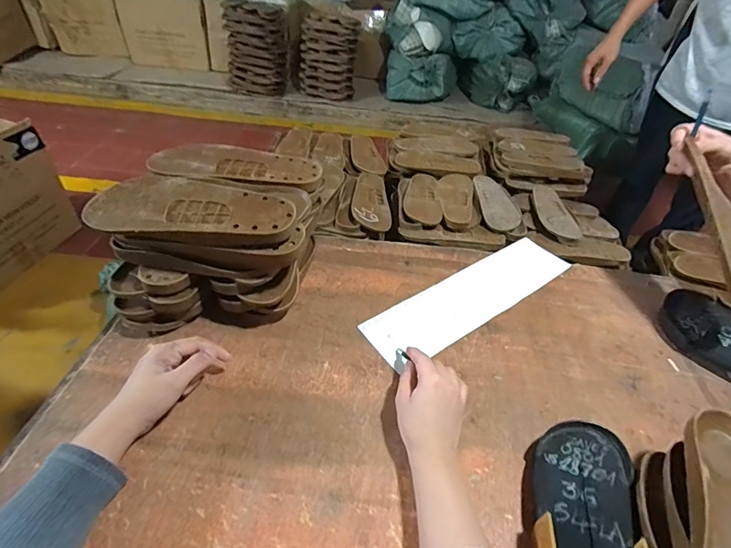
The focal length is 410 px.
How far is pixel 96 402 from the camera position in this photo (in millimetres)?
497

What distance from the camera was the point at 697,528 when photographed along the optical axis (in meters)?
0.336

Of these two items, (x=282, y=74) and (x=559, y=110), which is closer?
(x=559, y=110)

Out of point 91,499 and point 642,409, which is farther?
point 642,409

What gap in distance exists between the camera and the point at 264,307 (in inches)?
21.97

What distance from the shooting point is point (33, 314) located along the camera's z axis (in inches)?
51.13

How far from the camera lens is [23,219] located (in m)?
1.373

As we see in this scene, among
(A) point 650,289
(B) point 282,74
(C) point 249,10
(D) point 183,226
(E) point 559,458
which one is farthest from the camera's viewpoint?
(B) point 282,74

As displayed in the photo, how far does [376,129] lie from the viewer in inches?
99.65

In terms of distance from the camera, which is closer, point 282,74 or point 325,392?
point 325,392

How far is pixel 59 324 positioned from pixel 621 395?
1497mm

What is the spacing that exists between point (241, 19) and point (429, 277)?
2.286 m

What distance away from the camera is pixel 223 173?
1.916 feet

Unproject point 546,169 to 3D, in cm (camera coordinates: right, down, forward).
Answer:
(56.9, -32.7, 126.8)

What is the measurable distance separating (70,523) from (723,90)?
4.996 feet

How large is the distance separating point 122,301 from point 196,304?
0.088m

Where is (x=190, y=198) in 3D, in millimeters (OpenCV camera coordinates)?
(-213, -93, 516)

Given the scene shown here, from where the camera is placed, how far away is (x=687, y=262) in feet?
3.360

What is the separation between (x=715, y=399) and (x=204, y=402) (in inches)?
26.16

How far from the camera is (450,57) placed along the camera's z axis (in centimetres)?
247.3

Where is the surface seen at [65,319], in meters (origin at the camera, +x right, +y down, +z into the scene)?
(-0.925, 0.140, 1.320)

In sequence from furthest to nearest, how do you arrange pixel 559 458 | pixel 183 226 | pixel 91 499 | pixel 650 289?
pixel 650 289
pixel 183 226
pixel 559 458
pixel 91 499

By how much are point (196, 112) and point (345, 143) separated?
158.0cm
